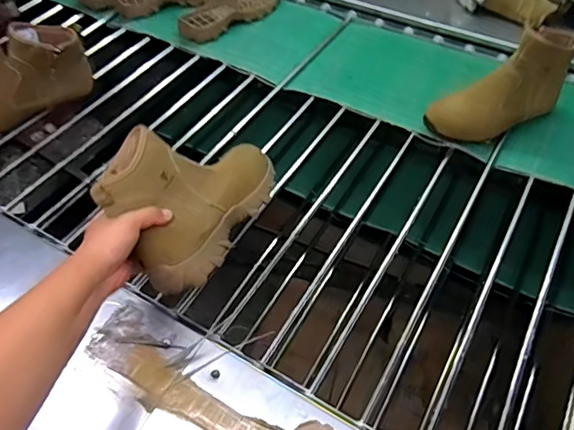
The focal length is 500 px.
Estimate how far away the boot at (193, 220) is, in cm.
68.5
